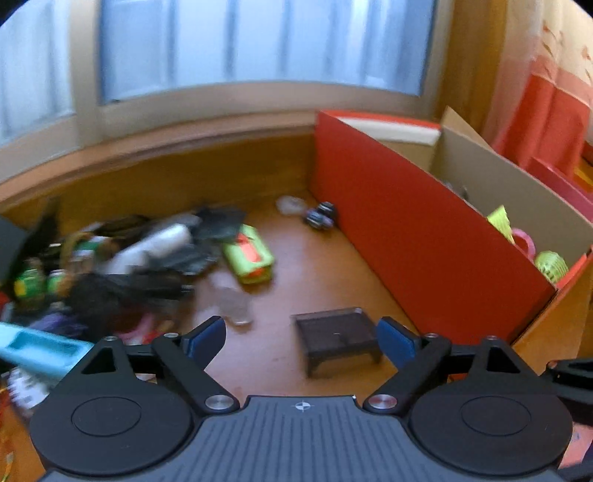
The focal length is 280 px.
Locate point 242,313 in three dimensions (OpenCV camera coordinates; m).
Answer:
(-0.054, 0.051, 0.235)

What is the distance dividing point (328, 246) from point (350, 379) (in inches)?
6.39

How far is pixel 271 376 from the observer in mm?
195

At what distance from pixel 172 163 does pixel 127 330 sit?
0.627ft

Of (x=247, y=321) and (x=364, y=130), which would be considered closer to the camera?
(x=247, y=321)

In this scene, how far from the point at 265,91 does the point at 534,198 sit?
0.434 metres

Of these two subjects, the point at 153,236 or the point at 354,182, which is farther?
the point at 354,182

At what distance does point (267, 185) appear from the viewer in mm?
359

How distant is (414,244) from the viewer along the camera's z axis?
0.757 ft

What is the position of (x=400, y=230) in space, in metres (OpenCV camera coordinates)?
(0.089, -0.022, 0.246)

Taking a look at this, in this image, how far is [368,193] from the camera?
284 millimetres

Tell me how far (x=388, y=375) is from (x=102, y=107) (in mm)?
462

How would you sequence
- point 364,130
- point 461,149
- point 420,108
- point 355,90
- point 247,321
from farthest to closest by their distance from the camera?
1. point 420,108
2. point 355,90
3. point 461,149
4. point 364,130
5. point 247,321

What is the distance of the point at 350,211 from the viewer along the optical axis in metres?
0.325

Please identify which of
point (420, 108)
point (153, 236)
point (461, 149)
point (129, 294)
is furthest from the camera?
point (420, 108)

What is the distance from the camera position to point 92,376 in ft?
0.184

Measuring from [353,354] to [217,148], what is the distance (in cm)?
26.5

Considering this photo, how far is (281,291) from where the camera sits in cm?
26.1

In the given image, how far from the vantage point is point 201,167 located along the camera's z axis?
0.302m

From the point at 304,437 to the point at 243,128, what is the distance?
389mm

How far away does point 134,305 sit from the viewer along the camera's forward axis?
0.190 meters

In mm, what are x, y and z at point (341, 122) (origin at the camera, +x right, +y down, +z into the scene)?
(45, -159, 306)

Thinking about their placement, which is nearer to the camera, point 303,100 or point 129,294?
point 129,294
